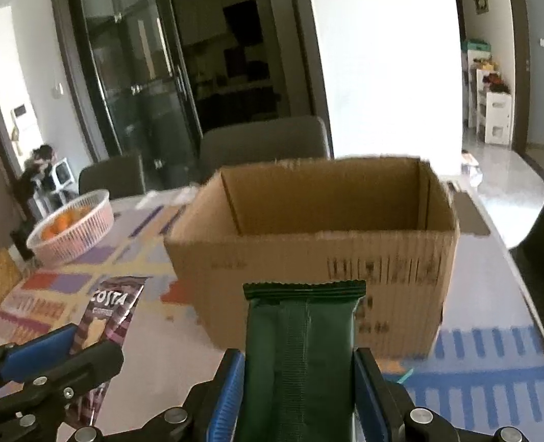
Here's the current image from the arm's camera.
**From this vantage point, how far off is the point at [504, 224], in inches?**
~61.3 in

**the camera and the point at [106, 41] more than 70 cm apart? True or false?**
True

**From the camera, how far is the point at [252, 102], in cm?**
~331.7 cm

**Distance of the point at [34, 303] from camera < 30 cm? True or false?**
False

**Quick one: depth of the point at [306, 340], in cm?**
~10.8 cm

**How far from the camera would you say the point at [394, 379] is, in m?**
~0.247 m

